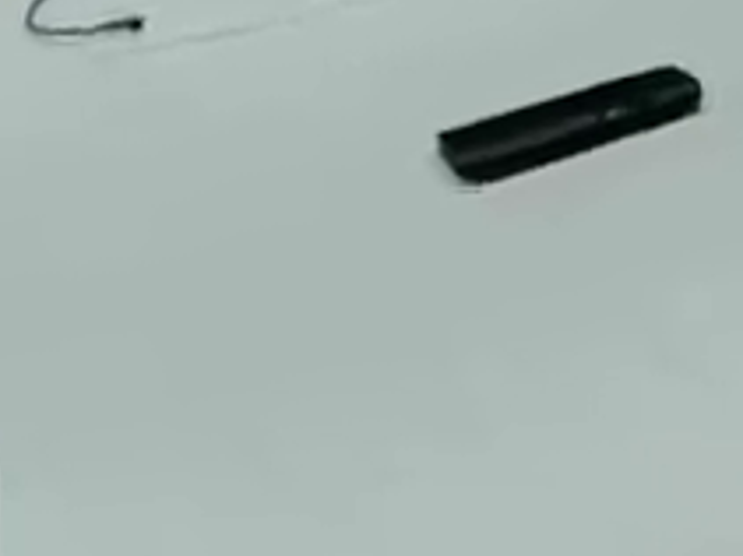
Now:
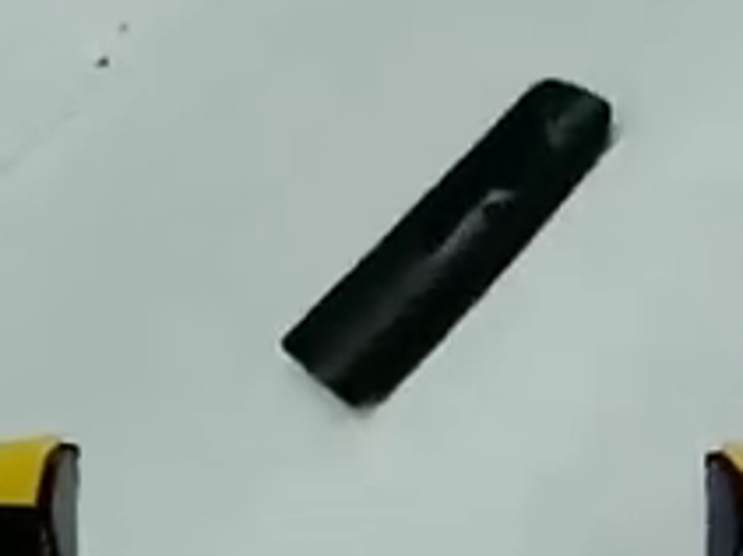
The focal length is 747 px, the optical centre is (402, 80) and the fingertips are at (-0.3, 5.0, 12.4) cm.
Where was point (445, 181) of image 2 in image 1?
[585, 91]
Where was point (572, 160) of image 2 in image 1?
[665, 111]
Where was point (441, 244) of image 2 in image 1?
[568, 121]
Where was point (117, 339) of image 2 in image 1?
[323, 119]
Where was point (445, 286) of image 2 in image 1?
[557, 140]
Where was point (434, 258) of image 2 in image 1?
[561, 127]
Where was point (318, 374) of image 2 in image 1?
[454, 159]
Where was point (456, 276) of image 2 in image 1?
[566, 138]
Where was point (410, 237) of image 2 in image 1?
[549, 110]
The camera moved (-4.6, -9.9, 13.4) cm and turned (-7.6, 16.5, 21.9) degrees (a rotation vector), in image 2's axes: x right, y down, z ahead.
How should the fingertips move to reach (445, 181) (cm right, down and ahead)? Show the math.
Match in image 1: (585, 91)
Lens distortion: small
Without the rotation = (585, 91) rotated by (7.6, -16.5, -21.9) degrees = (344, -33)
Disparity in y = -33 - 181 = -214 px
Pixels from centre = -33 - 80 = -113 px
Depth = (focal length * move down - pixels from centre * move ahead) / disparity = (747 * (-9.9) - (-113) * 13.4) / (-214) = (-7395.3 - (-1514.2)) / (-214) = -5881.1 / (-214) = 27.5 cm
Right of the camera = (x - centre x) * depth / focal length = (445 - 402) * 27.5 / 747 = 1.6 cm
Down from the camera = (y - centre y) * depth / focal length = (181 - 80) * 27.5 / 747 = 3.7 cm
From the fingertips = (right, down, depth) - fingertips = (1.6, 3.7, 27.5) - (-0.3, 5.0, 12.4) = (1.9, -1.3, 15.1) cm
Would the fingertips close on that exact spot? no
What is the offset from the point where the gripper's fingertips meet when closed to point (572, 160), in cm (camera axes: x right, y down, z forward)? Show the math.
Match in image 1: (665, 111)
Lens distortion: small
Without the rotation = (665, 111) rotated by (7.6, -16.5, -21.9) degrees = (420, -42)
Disparity in y = -42 - 160 = -202 px
Pixels from centre = -42 - 80 = -122 px
Depth = (focal length * move down - pixels from centre * move ahead) / disparity = (747 * (-9.9) - (-122) * 13.4) / (-202) = (-7395.3 - (-1634.8)) / (-202) = -5760.5 / (-202) = 28.5 cm
Right of the camera = (x - centre x) * depth / focal length = (572 - 402) * 28.5 / 747 = 6.5 cm
Down from the camera = (y - centre y) * depth / focal length = (160 - 80) * 28.5 / 747 = 3.1 cm
From the fingertips = (right, down, depth) - fingertips = (6.5, 3.1, 28.5) - (-0.3, 5.0, 12.4) = (6.8, -1.9, 16.1) cm
Would the fingertips close on that exact spot? no
